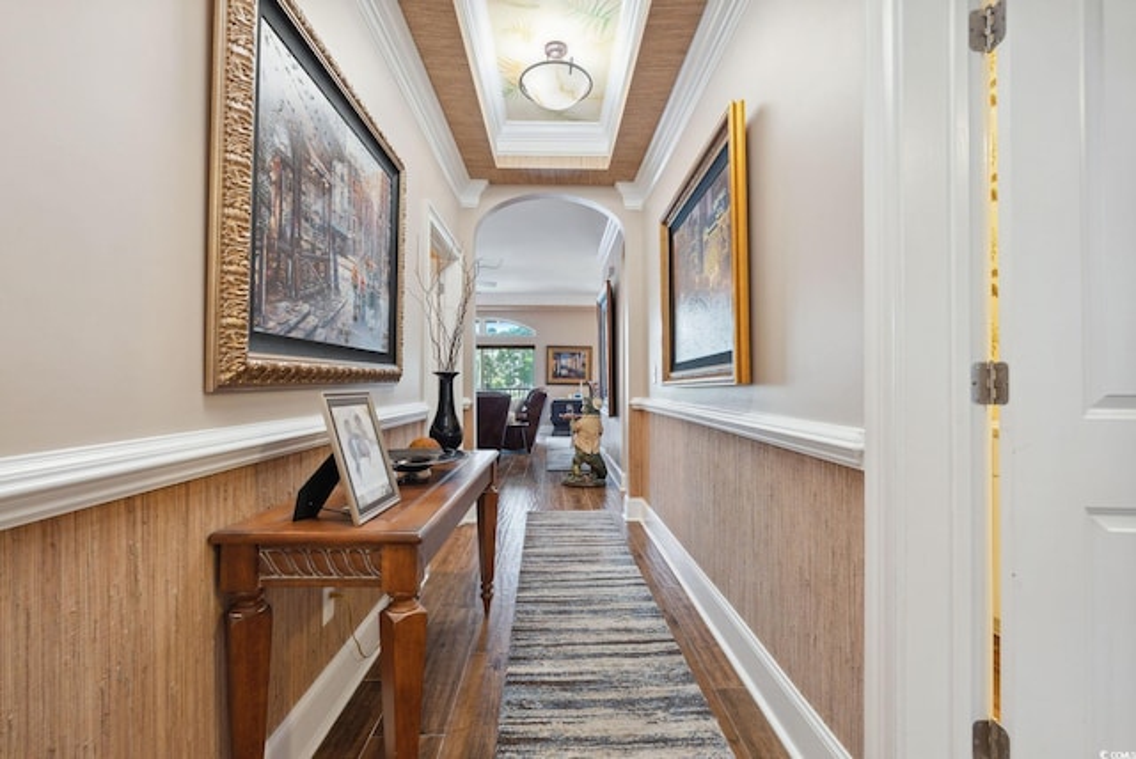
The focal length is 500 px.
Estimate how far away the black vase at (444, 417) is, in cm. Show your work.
Edge pixels: (446, 371), (446, 453)
Real size ≈ 33.9 cm
Size in pixels = 453 - 371 = 82 px
Depth = focal length · real size / size in pixels = 500 · 33.9 / 82 = 206.7 cm
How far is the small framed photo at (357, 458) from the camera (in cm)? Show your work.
Edge pixels: (340, 392), (375, 517)
Real size ≈ 31.1 cm
Size in pixels = √((375 - 340)² + (517 - 392)²) = 130 px
Depth = focal length · real size / size in pixels = 500 · 31.1 / 130 = 119.6 cm
